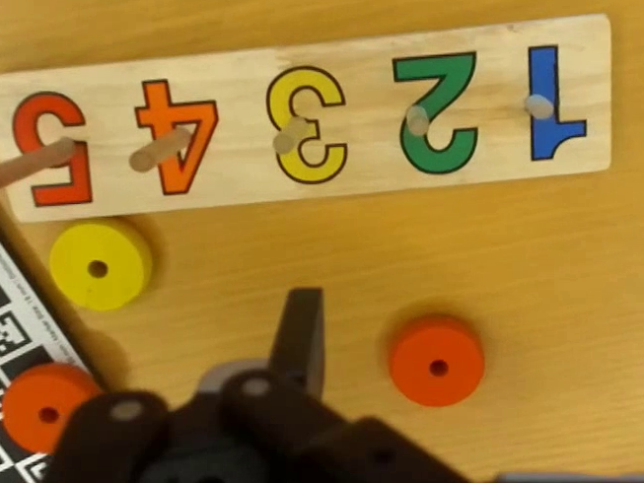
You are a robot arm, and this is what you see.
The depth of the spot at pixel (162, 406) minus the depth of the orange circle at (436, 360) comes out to -0.16 m.
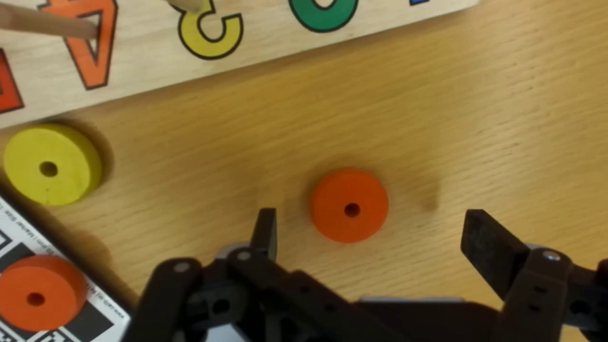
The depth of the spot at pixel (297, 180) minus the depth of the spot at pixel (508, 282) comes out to 0.04 m.
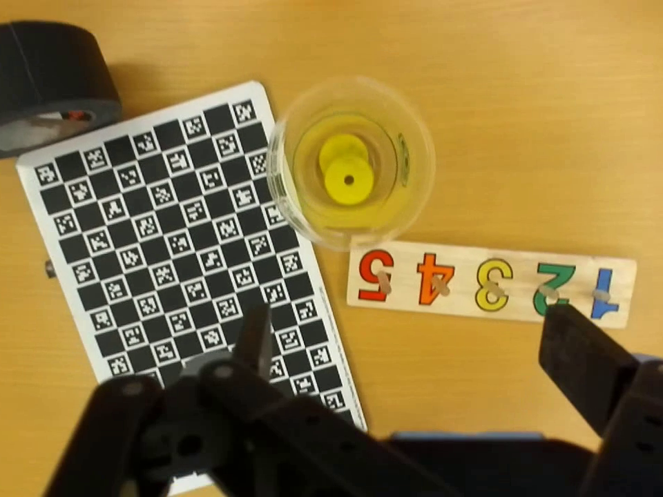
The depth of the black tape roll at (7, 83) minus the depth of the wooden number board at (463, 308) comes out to -0.12 m.
